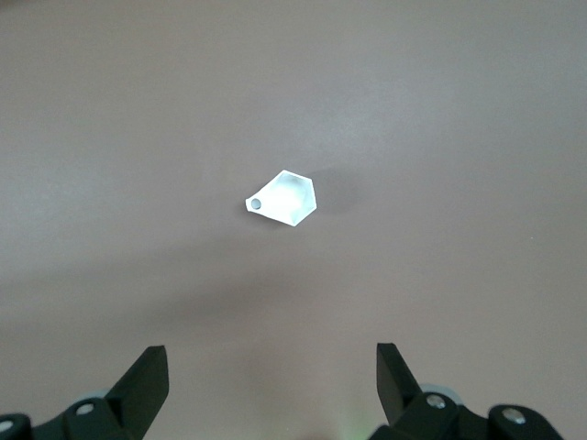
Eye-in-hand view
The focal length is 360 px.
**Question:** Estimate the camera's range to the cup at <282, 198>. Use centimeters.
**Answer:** approximately 58.8 cm

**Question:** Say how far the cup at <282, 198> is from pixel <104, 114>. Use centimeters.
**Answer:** approximately 34.9 cm

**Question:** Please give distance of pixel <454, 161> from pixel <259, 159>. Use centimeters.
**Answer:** approximately 34.4 cm

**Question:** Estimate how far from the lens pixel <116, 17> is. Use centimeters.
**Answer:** approximately 59.5 cm

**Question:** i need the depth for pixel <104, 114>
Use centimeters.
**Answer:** approximately 61.8 cm

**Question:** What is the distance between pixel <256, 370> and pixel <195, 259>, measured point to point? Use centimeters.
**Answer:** approximately 24.6 cm

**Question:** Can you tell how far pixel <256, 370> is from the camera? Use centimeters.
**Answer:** approximately 68.6 cm

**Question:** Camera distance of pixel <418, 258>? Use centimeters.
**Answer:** approximately 64.9 cm

